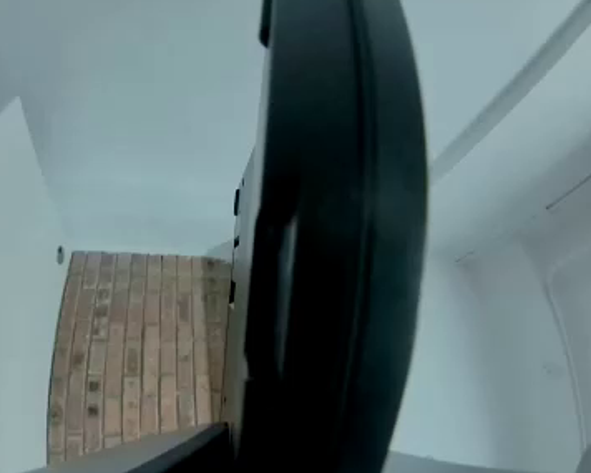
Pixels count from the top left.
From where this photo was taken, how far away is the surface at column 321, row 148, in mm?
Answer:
53 mm
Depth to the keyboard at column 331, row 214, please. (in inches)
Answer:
2.0 in
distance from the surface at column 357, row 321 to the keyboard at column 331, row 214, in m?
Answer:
0.021 m
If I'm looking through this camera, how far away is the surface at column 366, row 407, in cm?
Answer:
4.3 cm
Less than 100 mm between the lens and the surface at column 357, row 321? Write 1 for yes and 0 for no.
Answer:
1
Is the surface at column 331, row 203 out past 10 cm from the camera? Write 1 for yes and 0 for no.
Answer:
0
